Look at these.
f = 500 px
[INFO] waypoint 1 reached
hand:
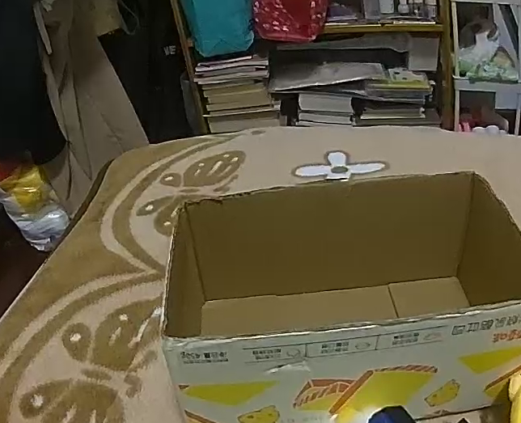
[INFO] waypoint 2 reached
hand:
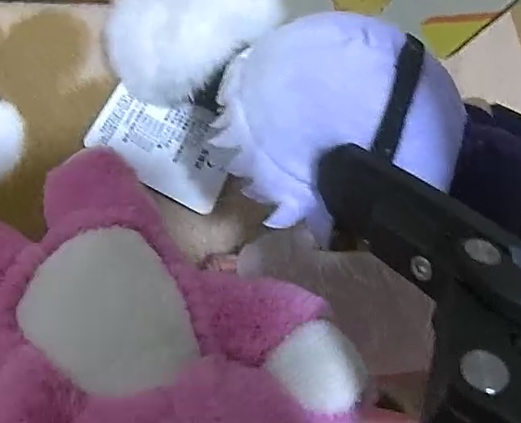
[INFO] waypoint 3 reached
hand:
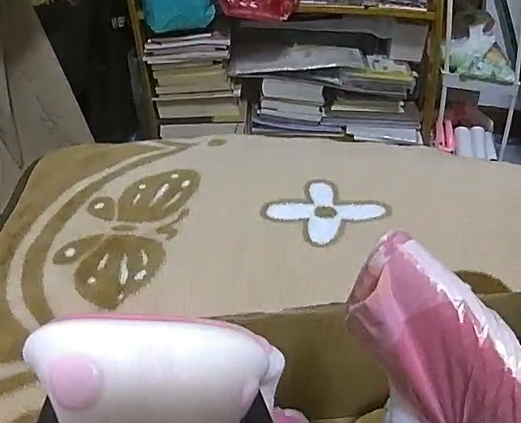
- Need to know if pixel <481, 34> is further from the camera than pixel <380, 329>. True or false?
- true
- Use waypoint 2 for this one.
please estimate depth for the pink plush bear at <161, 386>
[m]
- 0.079 metres
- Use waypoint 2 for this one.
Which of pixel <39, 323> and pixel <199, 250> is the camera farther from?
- pixel <199, 250>
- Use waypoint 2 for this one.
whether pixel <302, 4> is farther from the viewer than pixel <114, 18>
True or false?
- true
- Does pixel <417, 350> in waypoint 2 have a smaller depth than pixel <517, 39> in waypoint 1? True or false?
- true
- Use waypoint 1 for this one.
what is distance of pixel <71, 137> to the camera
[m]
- 1.221 metres
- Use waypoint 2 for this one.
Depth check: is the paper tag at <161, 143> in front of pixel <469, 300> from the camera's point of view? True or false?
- false
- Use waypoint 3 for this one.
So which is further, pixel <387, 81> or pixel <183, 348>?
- pixel <387, 81>
